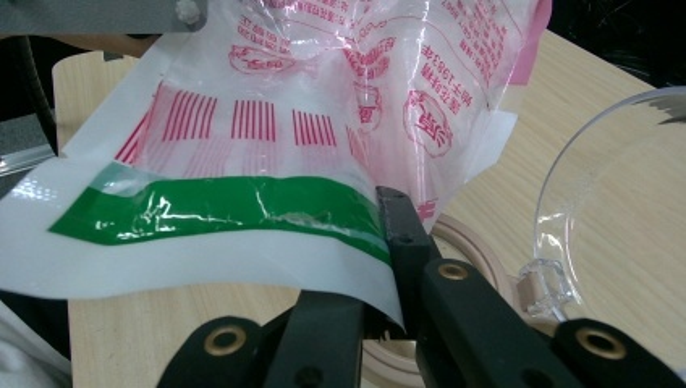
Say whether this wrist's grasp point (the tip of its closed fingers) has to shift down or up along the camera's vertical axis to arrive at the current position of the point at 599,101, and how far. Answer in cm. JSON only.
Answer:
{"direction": "up", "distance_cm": 10.8}

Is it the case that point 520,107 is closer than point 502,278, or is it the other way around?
point 502,278

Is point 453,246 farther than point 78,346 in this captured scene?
No

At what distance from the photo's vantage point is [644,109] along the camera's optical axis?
0.108 metres

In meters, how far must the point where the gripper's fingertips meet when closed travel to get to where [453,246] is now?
0.072

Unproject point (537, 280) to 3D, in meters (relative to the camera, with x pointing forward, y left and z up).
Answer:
(0.139, -0.078, -0.035)

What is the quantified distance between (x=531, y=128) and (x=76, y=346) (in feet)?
1.348

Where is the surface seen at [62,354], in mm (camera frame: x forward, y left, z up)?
(268, 215, -124)

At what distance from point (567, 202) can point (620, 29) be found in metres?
1.977

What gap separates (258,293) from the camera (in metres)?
0.238

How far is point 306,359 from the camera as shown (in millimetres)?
52

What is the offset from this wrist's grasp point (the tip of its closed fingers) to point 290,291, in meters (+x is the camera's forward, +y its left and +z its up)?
(0.128, 0.044, -0.061)

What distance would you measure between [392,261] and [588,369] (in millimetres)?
40

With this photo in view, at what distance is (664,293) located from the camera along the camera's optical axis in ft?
0.803

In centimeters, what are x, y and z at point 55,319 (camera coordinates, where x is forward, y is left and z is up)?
(28.6, 23.5, -10.3)

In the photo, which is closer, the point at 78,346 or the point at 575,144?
the point at 575,144

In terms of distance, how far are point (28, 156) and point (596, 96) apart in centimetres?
155.1

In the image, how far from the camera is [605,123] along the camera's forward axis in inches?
4.65

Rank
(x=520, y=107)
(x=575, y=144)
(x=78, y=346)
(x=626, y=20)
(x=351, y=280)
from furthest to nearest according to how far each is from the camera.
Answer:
(x=626, y=20)
(x=520, y=107)
(x=78, y=346)
(x=575, y=144)
(x=351, y=280)

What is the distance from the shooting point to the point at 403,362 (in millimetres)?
113

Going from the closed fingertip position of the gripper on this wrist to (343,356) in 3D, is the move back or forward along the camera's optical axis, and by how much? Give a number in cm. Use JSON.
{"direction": "back", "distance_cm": 6.0}

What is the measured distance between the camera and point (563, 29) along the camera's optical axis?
145.0cm

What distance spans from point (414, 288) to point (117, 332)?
0.731ft

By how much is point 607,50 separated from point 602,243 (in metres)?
1.767

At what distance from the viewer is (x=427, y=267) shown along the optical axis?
0.074 metres

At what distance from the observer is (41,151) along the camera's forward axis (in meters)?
1.192

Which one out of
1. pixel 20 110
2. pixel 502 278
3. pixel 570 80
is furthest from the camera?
pixel 20 110
